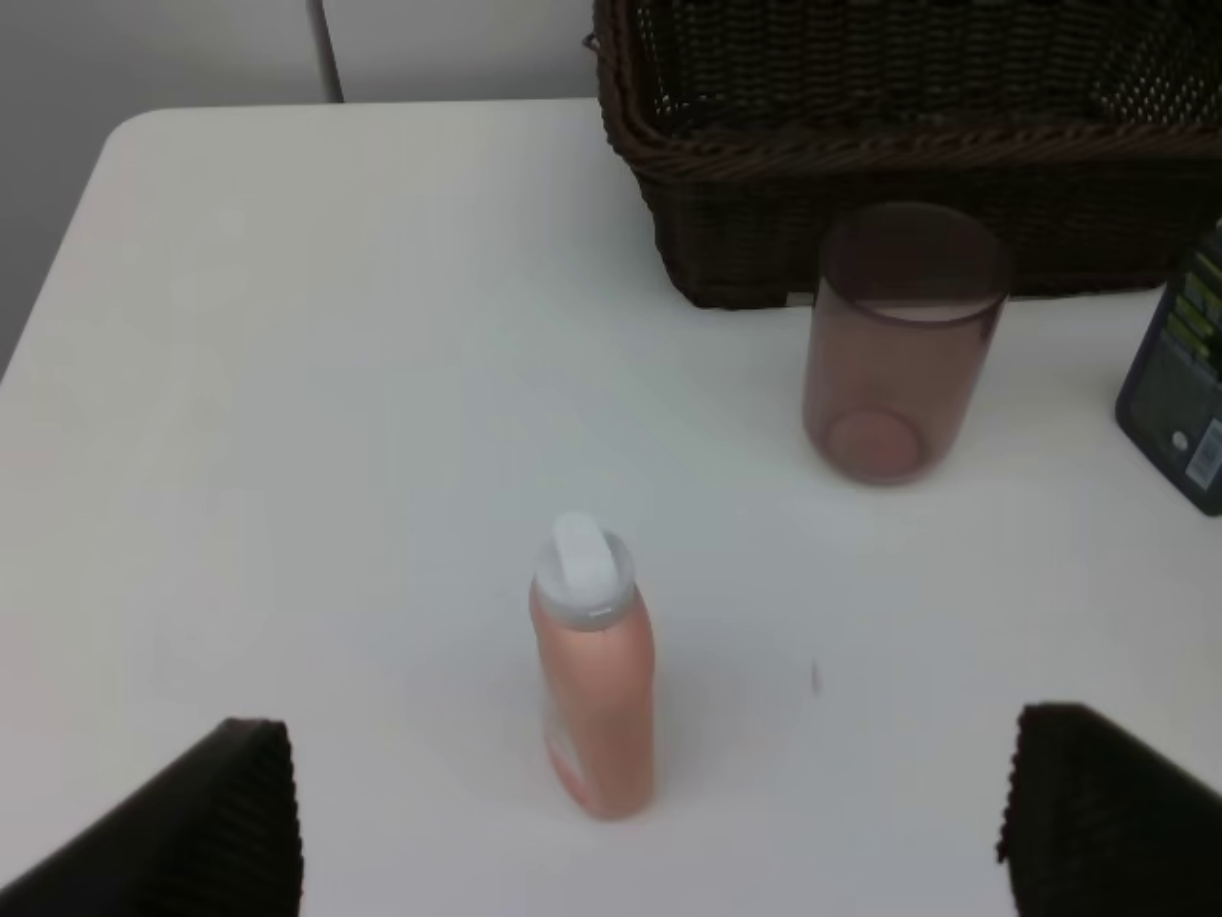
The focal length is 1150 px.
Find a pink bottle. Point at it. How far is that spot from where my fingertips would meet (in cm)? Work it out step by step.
Where the fingertips would meet: at (653, 747), depth ≈ 12.4 cm
Pink bottle: at (596, 690), depth ≈ 32.1 cm
Forward = object depth − fingertip depth = 32.1 − 12.4 = 19.7 cm
Right of the fingertips ≈ -1.0 cm
Down from the fingertips ≈ 3.2 cm
Total distance = √(forward² + right² + down²) = √(19.7² + (-1.0)² + 3.2²) = 20.0 cm
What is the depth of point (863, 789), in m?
0.388
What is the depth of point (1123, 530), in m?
0.455
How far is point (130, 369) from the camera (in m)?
0.522
